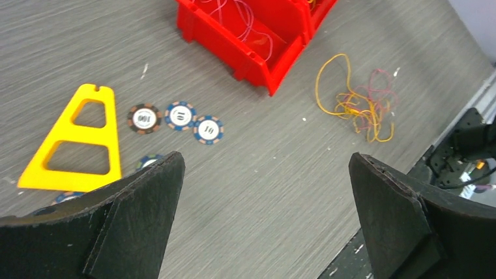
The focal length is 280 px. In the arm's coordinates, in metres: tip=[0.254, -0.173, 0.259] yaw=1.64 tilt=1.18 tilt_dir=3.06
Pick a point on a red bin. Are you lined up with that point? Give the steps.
Red bin: at (222, 44)
Where the gripper would land if lowered straight down: (206, 186)
Offset right in the picture: about 0.002 m
Offset up in the picture: about 0.181 m
Picture right, in the arm's axes = (cos(yaw), sin(yaw)) = (cos(1.64), sin(1.64)) = (-0.069, 0.998)
Picture up, in the arm's axes = (-sin(yaw), cos(yaw)) = (-0.998, -0.069)
Move = offset right * picture right + offset up * picture up = 0.002 * (-0.069, 0.998) + 0.181 * (-0.998, -0.069) = (-0.181, -0.010) m
Goal = tip + move = (0.254, -0.173) + (-0.181, -0.010) = (0.073, -0.183) m
Length of the move = sqrt((-0.181)^2 + (-0.010)^2) = 0.181 m
Lined up (within 0.02 m)? 0.181 >= 0.02, so no
